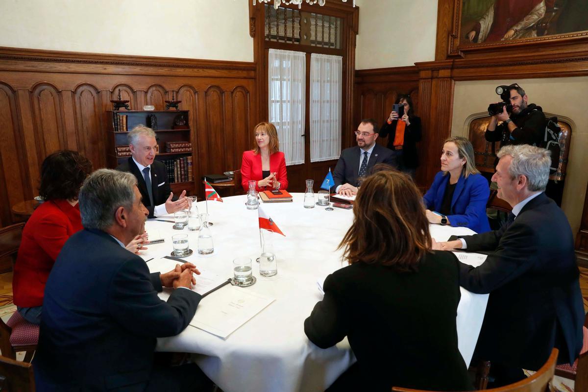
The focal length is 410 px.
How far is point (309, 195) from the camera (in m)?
3.336
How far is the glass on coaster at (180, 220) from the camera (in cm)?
281.2
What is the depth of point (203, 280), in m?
2.002
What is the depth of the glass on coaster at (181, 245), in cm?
228.5
